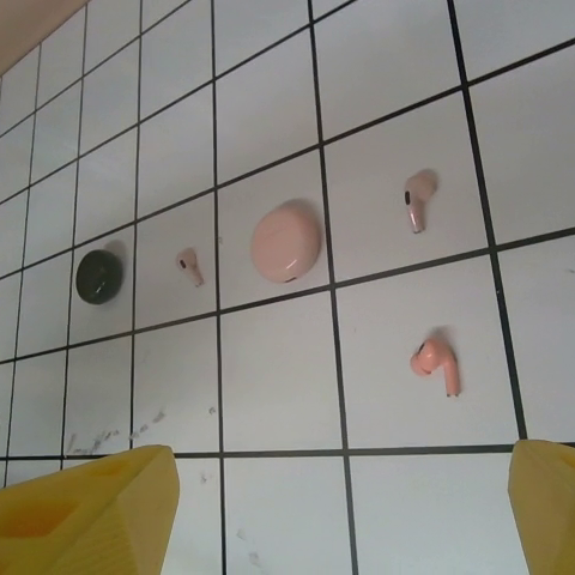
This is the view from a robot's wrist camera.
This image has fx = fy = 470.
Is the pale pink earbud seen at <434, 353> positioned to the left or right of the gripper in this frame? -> right
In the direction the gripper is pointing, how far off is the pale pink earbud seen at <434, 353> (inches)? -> 5
